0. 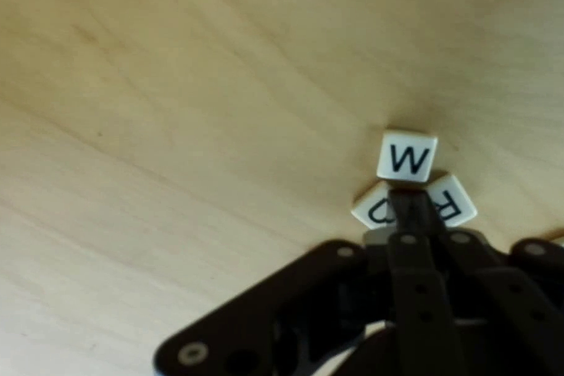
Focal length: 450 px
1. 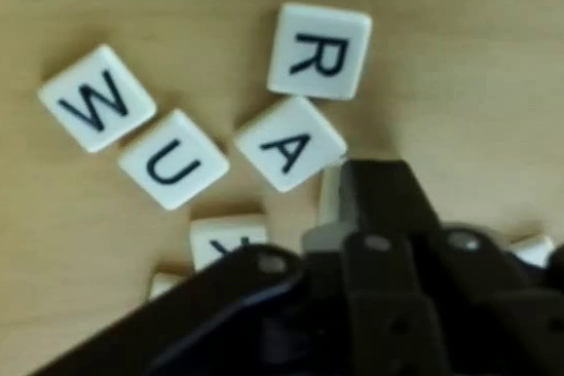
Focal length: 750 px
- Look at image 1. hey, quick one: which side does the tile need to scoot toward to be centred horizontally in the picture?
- right
